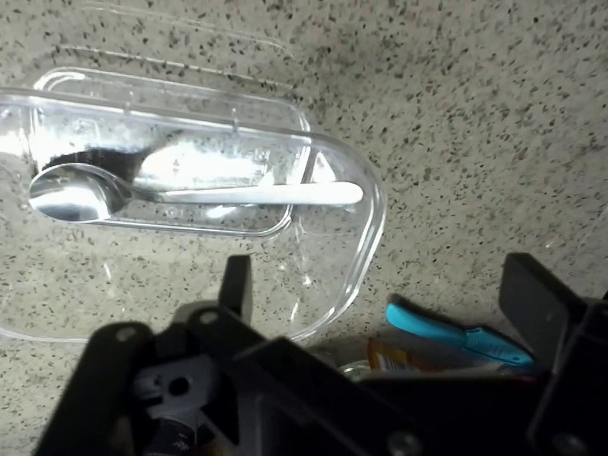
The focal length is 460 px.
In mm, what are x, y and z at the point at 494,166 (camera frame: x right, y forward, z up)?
(130, 319, 42)

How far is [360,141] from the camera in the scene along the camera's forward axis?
0.947ft

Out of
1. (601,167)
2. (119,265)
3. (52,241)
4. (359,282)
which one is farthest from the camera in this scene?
(601,167)

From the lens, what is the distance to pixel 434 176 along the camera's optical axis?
314 millimetres

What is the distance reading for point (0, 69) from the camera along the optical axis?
227 millimetres

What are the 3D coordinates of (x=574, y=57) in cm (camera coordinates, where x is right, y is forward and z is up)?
(16.2, 28.3, 10.2)

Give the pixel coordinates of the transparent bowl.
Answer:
(365,259)

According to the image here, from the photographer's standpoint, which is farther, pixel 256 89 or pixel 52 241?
pixel 52 241

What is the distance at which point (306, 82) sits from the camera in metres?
0.26

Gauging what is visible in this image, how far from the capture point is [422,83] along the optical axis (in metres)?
0.27

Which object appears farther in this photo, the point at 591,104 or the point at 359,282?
the point at 591,104

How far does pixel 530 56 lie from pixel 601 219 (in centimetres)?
16.5

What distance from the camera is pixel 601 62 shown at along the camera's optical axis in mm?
288

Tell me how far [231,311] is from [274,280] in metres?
0.22

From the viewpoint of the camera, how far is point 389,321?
383 millimetres

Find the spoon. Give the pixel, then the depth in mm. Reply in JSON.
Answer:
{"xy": [239, 194], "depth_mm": 290}

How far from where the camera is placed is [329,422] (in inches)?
2.96

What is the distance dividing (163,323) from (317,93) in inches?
8.11

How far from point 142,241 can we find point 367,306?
18.4cm
